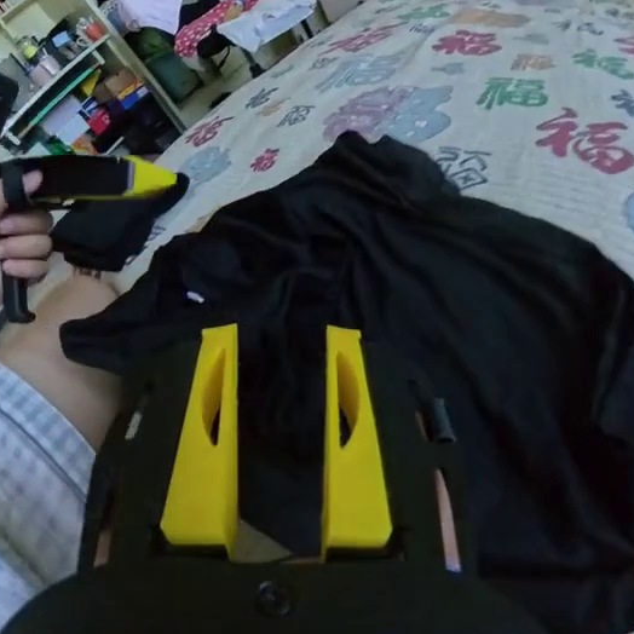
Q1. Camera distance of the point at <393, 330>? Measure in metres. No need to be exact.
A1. Relative to the camera, the point at <393, 330> sits at a depth of 0.27 m.

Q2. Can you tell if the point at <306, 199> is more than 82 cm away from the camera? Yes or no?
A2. no

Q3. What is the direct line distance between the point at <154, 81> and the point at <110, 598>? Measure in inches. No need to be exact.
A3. A string stretched from the point at <154, 81> to the point at <110, 598> would measure 103 in.

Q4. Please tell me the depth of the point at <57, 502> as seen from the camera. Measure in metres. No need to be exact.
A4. From where the picture was taken, the point at <57, 502> is about 0.20 m away.

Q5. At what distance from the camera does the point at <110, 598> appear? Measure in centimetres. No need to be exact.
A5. The camera is separated from the point at <110, 598> by 4 cm.

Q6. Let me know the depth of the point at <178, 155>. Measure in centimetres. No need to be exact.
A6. The distance between the lens and the point at <178, 155> is 68 cm.

